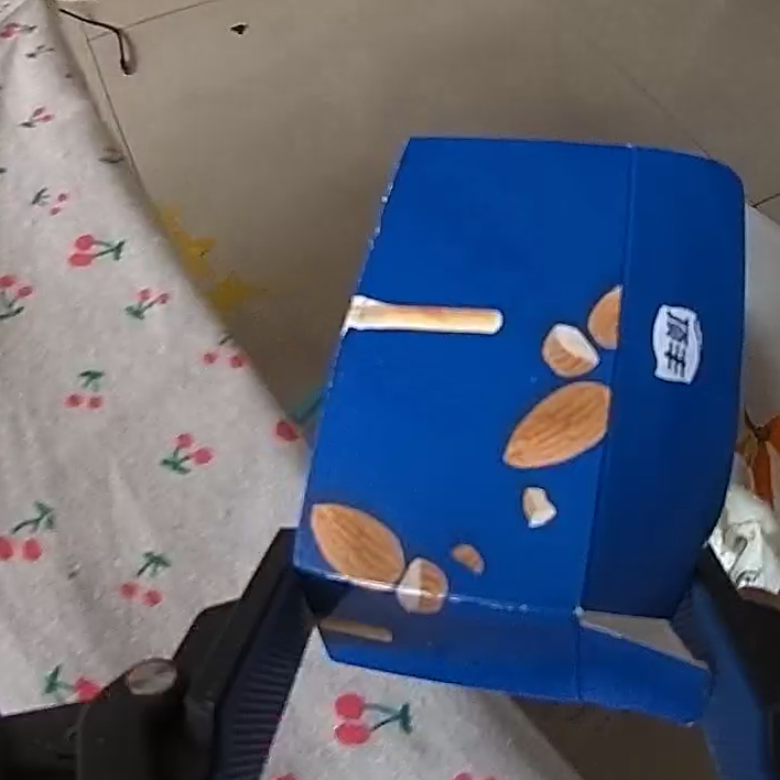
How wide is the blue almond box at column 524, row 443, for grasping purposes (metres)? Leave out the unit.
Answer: 0.066
